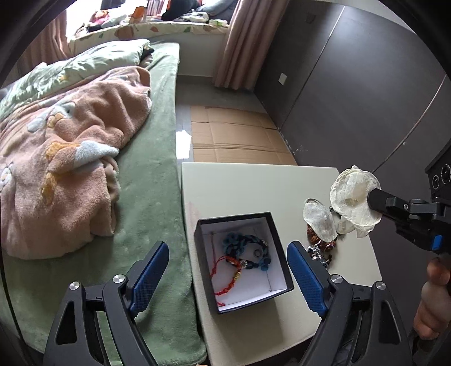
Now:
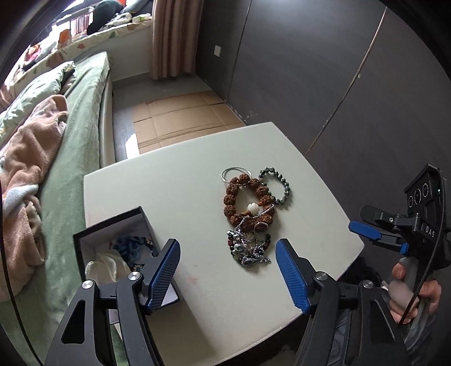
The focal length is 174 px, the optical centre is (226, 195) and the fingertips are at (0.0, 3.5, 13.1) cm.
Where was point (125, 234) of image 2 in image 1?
[234, 230]
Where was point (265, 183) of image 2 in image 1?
[332, 217]
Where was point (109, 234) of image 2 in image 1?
[220, 227]
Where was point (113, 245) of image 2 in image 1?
[222, 238]
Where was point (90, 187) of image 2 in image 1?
[189, 177]
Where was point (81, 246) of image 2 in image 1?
[202, 232]
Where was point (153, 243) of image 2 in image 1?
[269, 243]
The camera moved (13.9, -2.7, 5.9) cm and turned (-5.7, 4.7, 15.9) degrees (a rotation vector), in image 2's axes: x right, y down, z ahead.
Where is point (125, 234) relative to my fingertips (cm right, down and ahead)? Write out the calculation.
Match in image 1: (234, 230)
Lens distortion: too large to triangulate
Estimated depth ≈ 19.4 cm
Right of the camera ≈ -13.2 cm
Down from the camera ≈ 5.0 cm
From the fingertips = (right, down, depth) - fingertips = (-13.2, 5.0, 19.4) - (0.0, 3.5, 13.1) = (-13.2, 1.5, 6.3) cm
Is that point where the fingertips would close? no
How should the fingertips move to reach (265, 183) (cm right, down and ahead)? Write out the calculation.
Match in image 1: (332, 217)
Lens distortion: too large to triangulate
Estimated depth ≈ 28.8 cm
Right of the camera ≈ 6.6 cm
Down from the camera ≈ -2.1 cm
From the fingertips = (right, down, depth) - fingertips = (6.6, -2.1, 28.8) - (0.0, 3.5, 13.1) = (6.6, -5.6, 15.7) cm
Is that point where the fingertips would close? no
